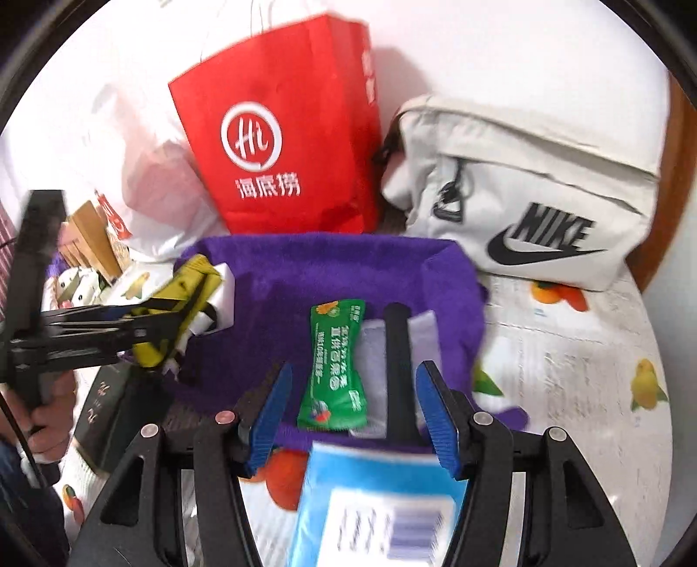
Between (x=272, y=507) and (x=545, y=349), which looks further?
(x=545, y=349)

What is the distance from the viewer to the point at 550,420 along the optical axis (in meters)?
0.162

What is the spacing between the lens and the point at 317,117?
0.215 metres

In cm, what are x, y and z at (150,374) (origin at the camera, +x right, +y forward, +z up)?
(-19.0, 19.0, -7.3)

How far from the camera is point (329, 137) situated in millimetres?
228

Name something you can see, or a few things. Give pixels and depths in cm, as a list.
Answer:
- green packet [333,367]: 21.5 cm

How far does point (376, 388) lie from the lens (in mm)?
199

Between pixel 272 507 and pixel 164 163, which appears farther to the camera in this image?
pixel 164 163

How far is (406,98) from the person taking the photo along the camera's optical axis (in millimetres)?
278

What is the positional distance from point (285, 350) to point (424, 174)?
0.224 m

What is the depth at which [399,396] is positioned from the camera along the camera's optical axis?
19.0 cm

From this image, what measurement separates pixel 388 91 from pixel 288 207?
0.206 m

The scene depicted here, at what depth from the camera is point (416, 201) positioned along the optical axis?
27.4 cm

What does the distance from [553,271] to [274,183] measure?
329 millimetres

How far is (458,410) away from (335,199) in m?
0.255

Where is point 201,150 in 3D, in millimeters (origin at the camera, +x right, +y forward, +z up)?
(-198, 271, 190)

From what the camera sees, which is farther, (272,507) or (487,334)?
(487,334)

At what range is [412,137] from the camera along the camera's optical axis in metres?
0.228
